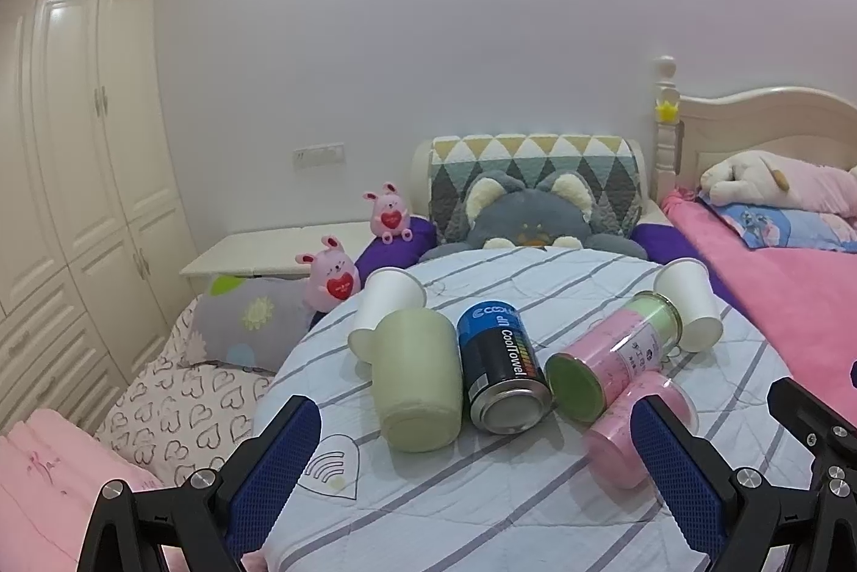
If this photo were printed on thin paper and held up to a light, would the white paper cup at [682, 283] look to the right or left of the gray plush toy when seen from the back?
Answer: Left
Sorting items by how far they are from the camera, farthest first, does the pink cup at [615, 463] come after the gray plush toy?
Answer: Yes
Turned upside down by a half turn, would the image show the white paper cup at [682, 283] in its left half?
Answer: Yes
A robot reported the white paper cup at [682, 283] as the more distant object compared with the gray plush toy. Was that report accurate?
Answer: No
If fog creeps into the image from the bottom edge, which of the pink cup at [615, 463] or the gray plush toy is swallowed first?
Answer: The pink cup
